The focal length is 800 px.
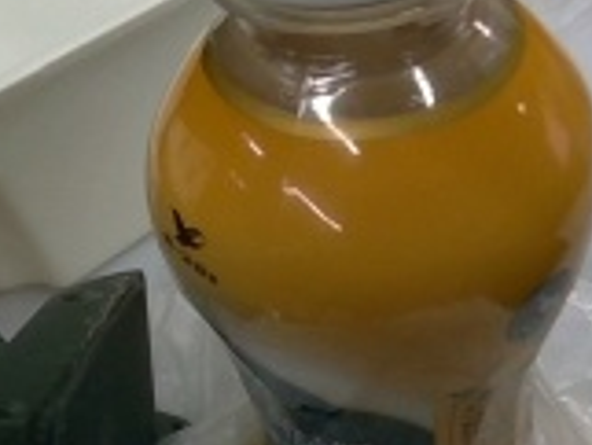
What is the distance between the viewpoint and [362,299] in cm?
10.2

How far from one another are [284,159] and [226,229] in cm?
1.3

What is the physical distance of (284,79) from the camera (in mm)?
103

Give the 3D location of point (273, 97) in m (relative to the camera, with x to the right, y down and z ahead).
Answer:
(-0.003, -0.015, 0.102)

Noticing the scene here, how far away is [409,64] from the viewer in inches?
3.97

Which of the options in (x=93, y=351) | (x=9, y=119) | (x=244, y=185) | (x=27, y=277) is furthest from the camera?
(x=27, y=277)

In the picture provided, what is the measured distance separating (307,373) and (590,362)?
0.121 metres

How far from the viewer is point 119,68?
0.222 m

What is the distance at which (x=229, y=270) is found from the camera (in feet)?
0.360

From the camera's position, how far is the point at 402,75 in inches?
3.99

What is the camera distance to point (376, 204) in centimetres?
10.0

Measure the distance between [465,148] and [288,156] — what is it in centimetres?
2.2

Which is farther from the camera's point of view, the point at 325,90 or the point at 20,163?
the point at 20,163

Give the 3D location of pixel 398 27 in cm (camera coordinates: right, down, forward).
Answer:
(1.2, -2.2, 9.5)

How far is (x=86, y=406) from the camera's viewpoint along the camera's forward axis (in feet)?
0.263

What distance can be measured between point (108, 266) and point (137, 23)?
0.271 ft

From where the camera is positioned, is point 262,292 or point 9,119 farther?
point 9,119

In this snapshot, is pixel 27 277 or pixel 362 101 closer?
pixel 362 101

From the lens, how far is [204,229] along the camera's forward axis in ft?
0.329

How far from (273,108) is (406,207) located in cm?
2.1

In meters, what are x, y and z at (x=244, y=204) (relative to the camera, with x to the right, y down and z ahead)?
(-0.007, -0.002, 0.106)

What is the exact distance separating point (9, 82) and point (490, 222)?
14.4 cm

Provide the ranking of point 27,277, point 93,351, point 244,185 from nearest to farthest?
point 93,351 → point 244,185 → point 27,277
